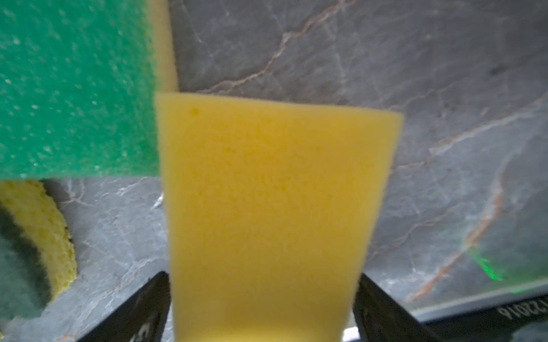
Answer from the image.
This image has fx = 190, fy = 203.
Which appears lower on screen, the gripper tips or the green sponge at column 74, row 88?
The gripper tips.
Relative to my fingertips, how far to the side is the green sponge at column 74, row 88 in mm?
57 mm to the left.
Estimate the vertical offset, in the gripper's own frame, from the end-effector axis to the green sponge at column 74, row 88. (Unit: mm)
82 mm up.
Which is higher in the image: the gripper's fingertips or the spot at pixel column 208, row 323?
The gripper's fingertips.
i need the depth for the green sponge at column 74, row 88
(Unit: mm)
60 mm.
